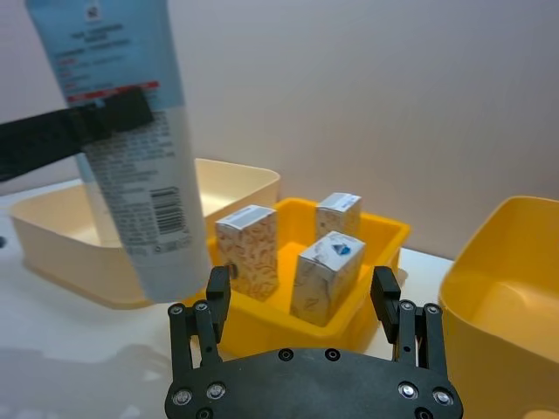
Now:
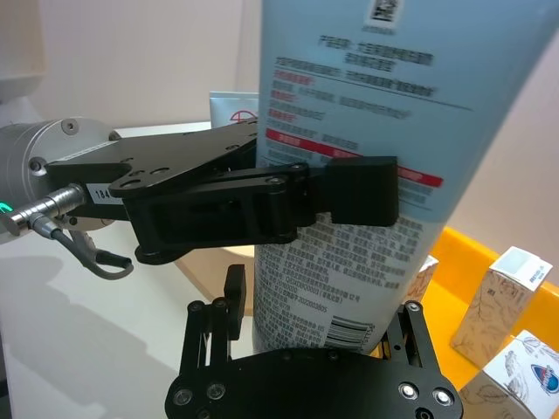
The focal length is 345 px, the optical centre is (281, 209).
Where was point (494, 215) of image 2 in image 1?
[333, 183]
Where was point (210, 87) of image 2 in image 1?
hidden
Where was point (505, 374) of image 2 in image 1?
[313, 253]
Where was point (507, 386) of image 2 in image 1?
[313, 258]
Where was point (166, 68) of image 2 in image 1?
hidden
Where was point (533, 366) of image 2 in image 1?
[333, 245]
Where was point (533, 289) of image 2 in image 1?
[343, 211]
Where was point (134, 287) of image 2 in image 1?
[24, 314]
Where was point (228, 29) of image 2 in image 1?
hidden
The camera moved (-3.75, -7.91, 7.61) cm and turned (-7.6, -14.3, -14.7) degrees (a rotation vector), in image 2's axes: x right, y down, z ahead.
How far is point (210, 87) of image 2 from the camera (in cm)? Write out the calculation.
Same point in image 1: hidden, so can't triangulate
Estimated depth ≈ 81.0 cm
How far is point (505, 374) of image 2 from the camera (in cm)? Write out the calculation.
Same point in image 1: (313, 253)
Lens distortion: small
Without the rotation = (313, 253) rotated by (7.6, 14.3, 14.7) degrees = (395, 227)
Shift in y = 227 − 374 = -147 px
Pixels from centre = 227 − 209 = 18 px
Depth = (focal length × move down − pixels from centre × move ahead) / shift = (345 × (-7.91) − 18 × 7.61) / (-147) = (-2728.95 − 136.98) / (-147) = -2865.93 / (-147) = 19.5 cm
